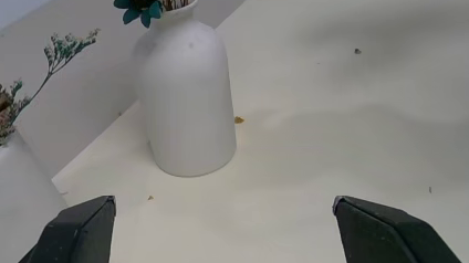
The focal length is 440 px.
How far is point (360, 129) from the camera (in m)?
0.38
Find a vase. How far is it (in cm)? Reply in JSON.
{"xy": [179, 59], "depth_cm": 30.4}
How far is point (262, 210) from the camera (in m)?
0.33
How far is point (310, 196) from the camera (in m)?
0.33
